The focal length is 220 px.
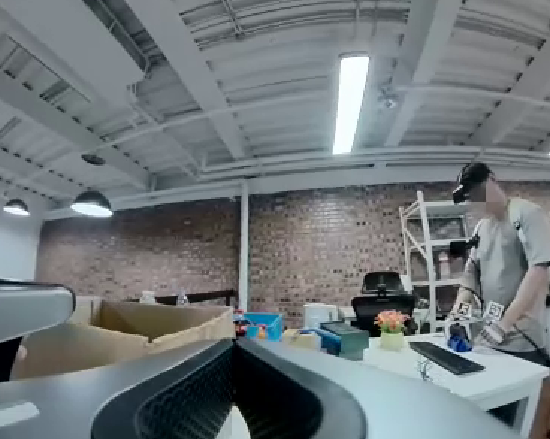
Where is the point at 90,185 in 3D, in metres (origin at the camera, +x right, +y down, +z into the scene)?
(-3.940, -0.783, 3.856)

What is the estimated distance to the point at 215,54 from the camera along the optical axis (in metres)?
1.704

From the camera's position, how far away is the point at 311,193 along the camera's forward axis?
3.231 metres

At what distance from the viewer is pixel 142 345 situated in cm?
17.2

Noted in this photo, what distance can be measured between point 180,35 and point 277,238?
8.354 feet

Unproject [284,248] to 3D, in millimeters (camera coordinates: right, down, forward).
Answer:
(137, 396, 3077)

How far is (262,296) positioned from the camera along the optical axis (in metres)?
2.948

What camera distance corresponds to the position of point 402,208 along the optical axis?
2.983 metres

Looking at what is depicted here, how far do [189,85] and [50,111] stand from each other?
1860 mm

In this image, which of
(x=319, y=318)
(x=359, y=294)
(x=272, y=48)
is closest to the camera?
(x=319, y=318)

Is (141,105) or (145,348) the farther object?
(141,105)

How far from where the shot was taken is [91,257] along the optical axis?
3.504 m

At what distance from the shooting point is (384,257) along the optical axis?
9.420 ft

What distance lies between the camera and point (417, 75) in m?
1.579

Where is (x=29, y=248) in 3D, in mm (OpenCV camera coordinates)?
(-5829, 658, 3453)

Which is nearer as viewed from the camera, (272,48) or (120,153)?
(272,48)

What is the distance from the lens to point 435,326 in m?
2.007

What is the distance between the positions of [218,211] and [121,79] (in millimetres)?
2238

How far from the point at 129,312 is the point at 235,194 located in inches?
114.65

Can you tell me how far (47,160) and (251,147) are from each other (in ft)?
12.032

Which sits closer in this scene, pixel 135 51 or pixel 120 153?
pixel 135 51

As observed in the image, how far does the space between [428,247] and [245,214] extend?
7.372ft

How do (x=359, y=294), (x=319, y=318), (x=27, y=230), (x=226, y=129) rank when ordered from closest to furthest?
(x=319, y=318), (x=226, y=129), (x=359, y=294), (x=27, y=230)
